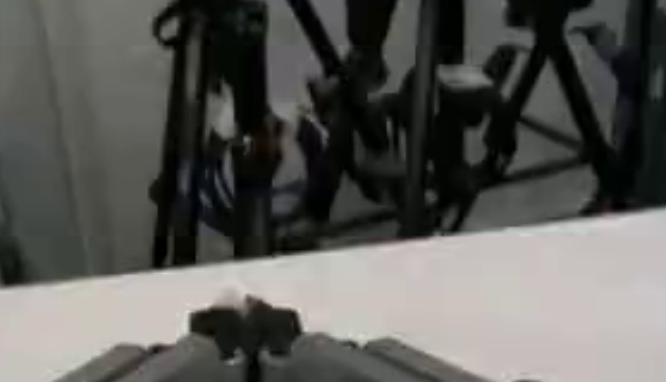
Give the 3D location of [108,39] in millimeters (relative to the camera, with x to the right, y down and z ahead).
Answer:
(-352, -237, 1195)

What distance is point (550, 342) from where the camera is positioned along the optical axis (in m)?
0.308

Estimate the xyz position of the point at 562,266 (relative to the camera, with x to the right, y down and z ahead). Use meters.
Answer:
(0.096, 0.032, 0.355)

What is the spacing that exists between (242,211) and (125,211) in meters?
0.556

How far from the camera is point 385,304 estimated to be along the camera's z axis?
1.096ft

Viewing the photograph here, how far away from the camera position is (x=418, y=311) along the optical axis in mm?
330

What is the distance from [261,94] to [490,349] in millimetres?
497

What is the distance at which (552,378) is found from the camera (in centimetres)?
29.0

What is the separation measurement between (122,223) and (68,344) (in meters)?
1.007

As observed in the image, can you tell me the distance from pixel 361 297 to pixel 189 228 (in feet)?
1.733

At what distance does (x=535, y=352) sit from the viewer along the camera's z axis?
0.304 meters

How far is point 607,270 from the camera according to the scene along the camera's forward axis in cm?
35.0

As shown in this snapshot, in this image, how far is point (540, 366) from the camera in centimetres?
29.7

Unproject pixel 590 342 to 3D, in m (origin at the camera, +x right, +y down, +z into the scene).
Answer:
(0.093, 0.055, 0.307)

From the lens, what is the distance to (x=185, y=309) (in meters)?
0.336

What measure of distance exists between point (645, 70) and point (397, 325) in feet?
2.374

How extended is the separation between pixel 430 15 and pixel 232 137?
0.268m

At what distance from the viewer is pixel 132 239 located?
1312mm
